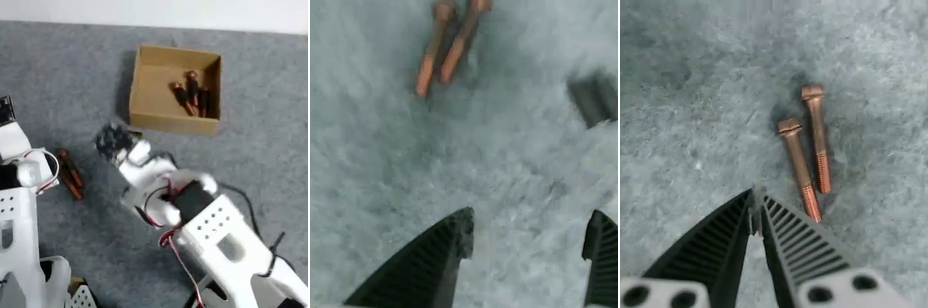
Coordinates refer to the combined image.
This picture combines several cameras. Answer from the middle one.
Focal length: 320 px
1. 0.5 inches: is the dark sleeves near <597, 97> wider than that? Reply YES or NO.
YES
